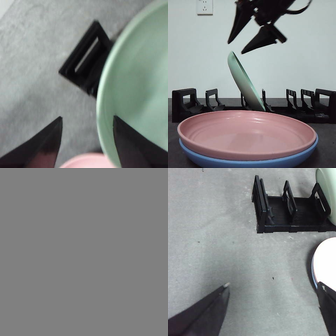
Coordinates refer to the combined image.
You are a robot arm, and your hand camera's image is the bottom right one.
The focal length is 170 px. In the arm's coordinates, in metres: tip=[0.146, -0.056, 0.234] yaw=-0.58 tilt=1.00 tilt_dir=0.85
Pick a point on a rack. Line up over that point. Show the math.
Rack: pixel (278, 213)
Where the gripper would land: (247, 335)
Gap right in the picture ≈ 0.056 m
Gap up in the picture ≈ 0.295 m
Picture right, in the arm's axes = (cos(yaw), sin(yaw)) = (cos(-0.58), sin(-0.58)) = (0.836, -0.548)
Picture up, in the arm's axes = (-sin(yaw), cos(yaw)) = (0.548, 0.836)
Move = gap right × picture right + gap up × picture up = 0.056 × (0.836, -0.548) + 0.295 × (0.548, 0.836) = (0.208, 0.216) m
Goal = tip + move = (0.146, -0.056) + (0.208, 0.216) = (0.354, 0.160) m
Length of the move = √(0.208² + 0.216²) = 0.300 m
Lined up already (within 0.02 m)? 0.300 ≥ 0.02, so no
